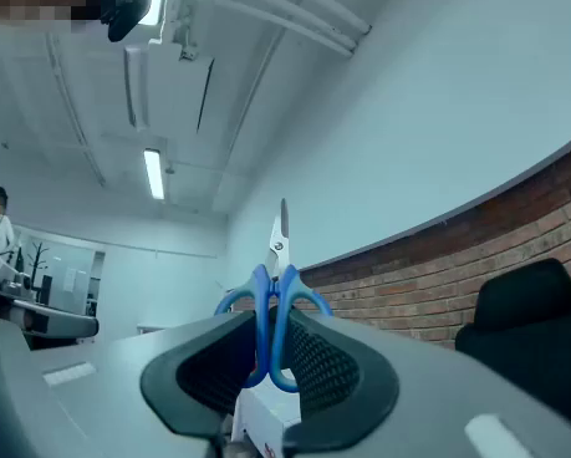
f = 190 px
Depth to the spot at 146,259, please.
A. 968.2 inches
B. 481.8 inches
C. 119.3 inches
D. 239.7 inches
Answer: C
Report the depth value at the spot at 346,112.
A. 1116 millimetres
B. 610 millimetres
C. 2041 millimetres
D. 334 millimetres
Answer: A
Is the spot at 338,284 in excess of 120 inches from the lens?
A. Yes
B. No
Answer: B
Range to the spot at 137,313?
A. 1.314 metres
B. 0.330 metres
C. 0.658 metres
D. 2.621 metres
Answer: D
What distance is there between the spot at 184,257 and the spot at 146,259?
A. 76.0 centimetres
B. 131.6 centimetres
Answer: A
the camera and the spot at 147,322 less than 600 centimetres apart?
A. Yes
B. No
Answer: A
